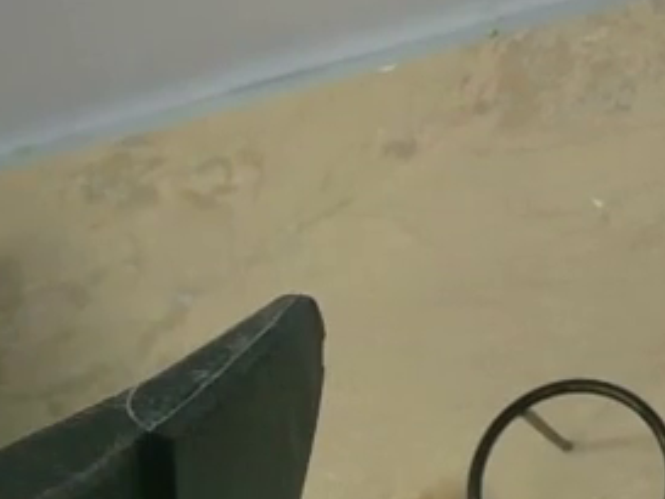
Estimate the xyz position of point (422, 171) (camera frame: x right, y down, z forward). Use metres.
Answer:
(0.056, -0.047, 0.648)

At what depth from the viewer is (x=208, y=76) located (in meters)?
0.748

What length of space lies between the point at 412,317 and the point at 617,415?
0.133m

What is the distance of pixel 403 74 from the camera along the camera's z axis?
695 millimetres

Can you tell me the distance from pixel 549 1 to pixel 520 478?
12.40 inches

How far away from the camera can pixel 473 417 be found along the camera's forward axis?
21.87 inches

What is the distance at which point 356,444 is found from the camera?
0.577 metres

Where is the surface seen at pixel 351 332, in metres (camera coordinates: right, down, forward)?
(0.014, 0.047, 0.614)

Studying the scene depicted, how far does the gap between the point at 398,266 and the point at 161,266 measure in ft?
0.516

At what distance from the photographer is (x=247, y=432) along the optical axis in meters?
0.121

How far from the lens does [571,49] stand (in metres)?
0.648

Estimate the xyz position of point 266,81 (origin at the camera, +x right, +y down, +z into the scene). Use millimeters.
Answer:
(-41, -114, 740)

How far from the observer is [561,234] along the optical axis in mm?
586

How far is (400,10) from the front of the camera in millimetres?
696

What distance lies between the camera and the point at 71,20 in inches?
27.90
